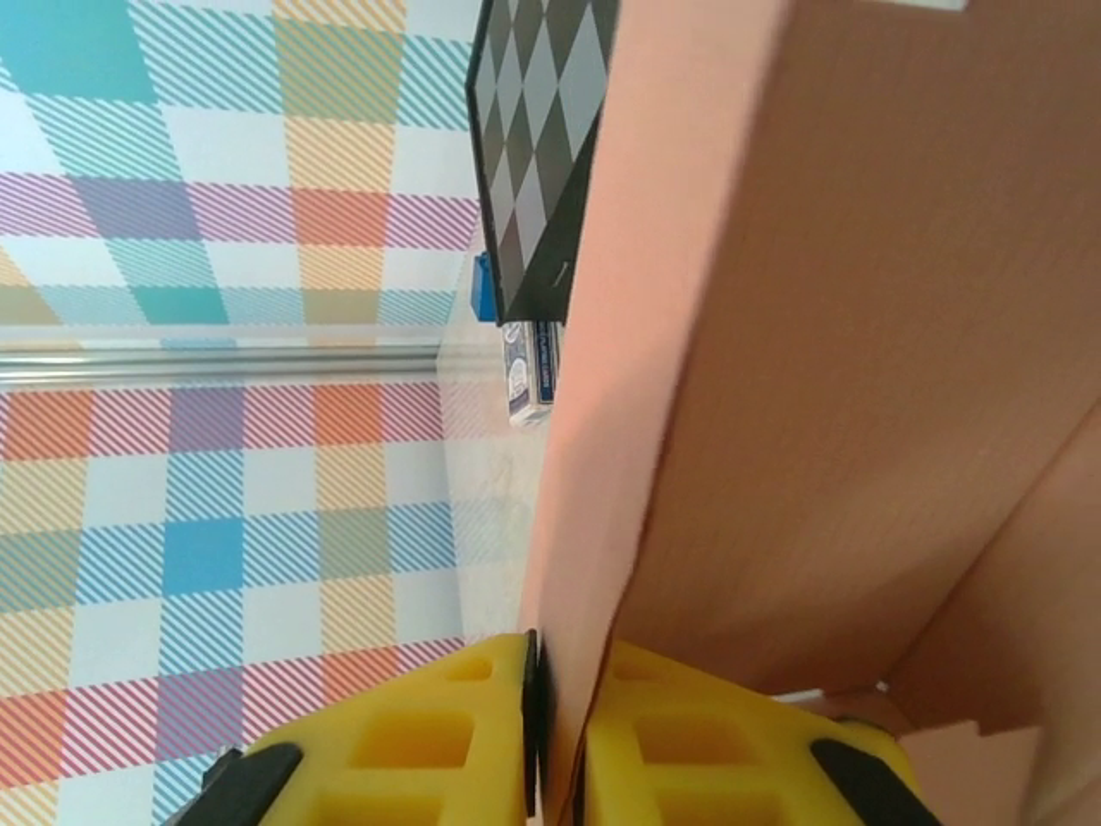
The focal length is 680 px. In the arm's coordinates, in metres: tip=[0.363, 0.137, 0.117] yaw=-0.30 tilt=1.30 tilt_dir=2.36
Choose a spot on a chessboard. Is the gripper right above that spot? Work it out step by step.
Chessboard: at (537, 78)
Where the gripper would land: (1020, 609)
Offset right in the picture ≈ -0.202 m
Offset up in the picture ≈ 0.189 m
Picture right, in the arm's axes = (cos(yaw), sin(yaw)) = (cos(-0.30), sin(-0.30)) = (0.955, -0.296)
Picture up, in the arm's axes = (-sin(yaw), cos(yaw)) = (0.296, 0.955)
Move = offset right × picture right + offset up × picture up = -0.202 × (0.955, -0.296) + 0.189 × (0.296, 0.955) = (-0.137, 0.240) m
New position = tip + move = (0.363, 0.137) + (-0.137, 0.240) = (0.226, 0.377) m
Length of the move = √((-0.137)² + 0.240²) = 0.276 m
Lined up (within 0.02 m)? 0.276 ≥ 0.02, so no
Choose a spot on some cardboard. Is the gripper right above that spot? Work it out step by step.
Cardboard: at (838, 265)
Where the gripper would land: (1020, 609)
Offset right in the picture ≈ 0.026 m (measured parallel to the ground, though from here the point appears left of the landing spot)
Offset up in the picture ≈ 0.051 m
Picture right, in the arm's axes = (cos(yaw), sin(yaw)) = (cos(-0.30), sin(-0.30)) = (0.955, -0.296)
Picture up, in the arm's axes = (-sin(yaw), cos(yaw)) = (0.296, 0.955)
Move = offset right × picture right + offset up × picture up = 0.026 × (0.955, -0.296) + 0.051 × (0.296, 0.955) = (0.040, 0.041) m
New position = tip + move = (0.363, 0.137) + (0.040, 0.041) = (0.403, 0.178) m
Length of the move = √(0.040² + 0.041²) = 0.057 m
Lined up (within 0.02 m)? 0.057 ≥ 0.02, so no
